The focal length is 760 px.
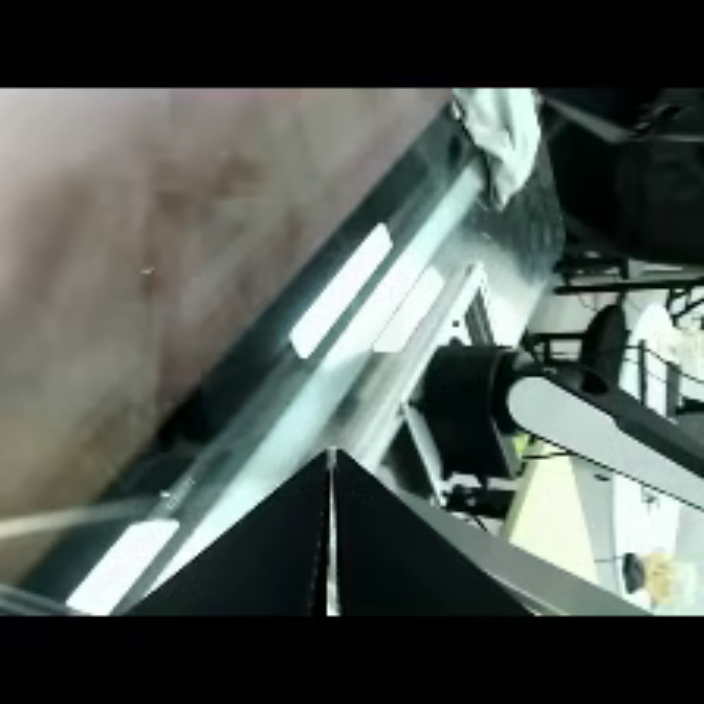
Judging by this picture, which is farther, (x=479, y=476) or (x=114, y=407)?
(x=479, y=476)

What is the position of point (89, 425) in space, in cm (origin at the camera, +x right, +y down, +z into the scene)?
(-13.9, 3.6, 44.0)

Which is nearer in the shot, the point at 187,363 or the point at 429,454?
the point at 187,363

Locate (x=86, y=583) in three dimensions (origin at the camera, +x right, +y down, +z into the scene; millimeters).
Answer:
(-141, 128, 441)

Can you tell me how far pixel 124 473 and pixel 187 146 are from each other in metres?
0.217

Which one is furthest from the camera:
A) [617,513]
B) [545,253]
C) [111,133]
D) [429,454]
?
[617,513]

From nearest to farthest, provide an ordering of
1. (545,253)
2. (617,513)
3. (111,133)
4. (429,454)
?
(111,133), (429,454), (545,253), (617,513)

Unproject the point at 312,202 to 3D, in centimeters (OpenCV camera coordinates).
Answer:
(-1.3, -13.3, 62.5)

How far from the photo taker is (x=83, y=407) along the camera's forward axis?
1.429 ft

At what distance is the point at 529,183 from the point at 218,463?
702 millimetres

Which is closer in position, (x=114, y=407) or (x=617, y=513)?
(x=114, y=407)

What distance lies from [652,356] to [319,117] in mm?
1316

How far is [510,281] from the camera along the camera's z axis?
3.235 ft

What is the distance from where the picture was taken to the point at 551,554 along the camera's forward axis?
3.423 feet

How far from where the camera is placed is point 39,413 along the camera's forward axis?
411 millimetres

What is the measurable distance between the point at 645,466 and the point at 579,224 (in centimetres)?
109.8

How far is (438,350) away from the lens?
759mm

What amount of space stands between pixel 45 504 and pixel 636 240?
1453 millimetres

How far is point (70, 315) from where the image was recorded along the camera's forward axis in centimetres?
42.6

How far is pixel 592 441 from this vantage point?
662 mm

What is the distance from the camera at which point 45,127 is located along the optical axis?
16.08 inches

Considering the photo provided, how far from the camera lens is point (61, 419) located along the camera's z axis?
1.388 ft

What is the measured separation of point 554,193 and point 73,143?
878mm
